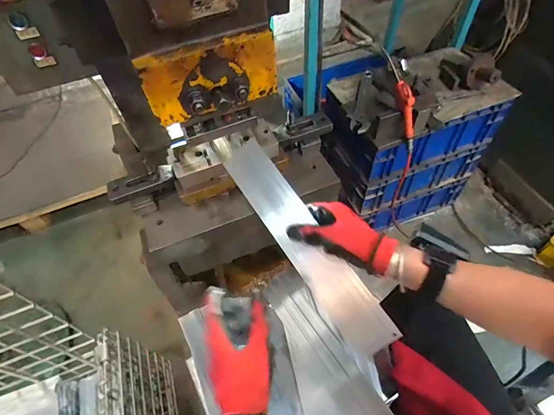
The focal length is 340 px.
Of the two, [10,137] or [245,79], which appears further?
[10,137]

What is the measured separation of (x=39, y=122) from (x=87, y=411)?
1.46m

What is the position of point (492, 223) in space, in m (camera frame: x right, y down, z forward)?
(0.849, 0.064, 1.357)

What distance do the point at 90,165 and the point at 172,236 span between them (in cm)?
117.3

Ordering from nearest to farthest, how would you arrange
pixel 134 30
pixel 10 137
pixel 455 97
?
pixel 134 30 < pixel 455 97 < pixel 10 137

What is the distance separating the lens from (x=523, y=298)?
13.94 inches

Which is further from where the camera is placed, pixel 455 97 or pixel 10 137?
pixel 10 137

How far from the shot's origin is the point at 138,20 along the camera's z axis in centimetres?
36.2

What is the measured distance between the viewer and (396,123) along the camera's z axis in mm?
878

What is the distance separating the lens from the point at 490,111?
1.03 meters

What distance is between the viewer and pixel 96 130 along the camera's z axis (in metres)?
1.51

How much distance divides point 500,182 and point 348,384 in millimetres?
1224

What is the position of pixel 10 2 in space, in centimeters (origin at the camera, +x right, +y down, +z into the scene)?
(-39.3, -30.3, 50.7)

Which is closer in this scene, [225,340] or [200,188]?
[225,340]

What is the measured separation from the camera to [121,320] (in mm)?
1350

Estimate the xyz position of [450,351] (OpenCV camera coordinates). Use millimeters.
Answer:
(251, 208, 498)

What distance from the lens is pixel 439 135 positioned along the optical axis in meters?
1.00

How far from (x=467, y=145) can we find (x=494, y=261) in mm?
452

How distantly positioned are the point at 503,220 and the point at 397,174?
0.62m

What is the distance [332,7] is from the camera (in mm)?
1994

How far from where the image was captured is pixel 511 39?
1.18 meters

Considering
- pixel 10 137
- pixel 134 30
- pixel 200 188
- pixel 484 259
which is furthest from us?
pixel 10 137

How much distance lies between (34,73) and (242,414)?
0.63 meters
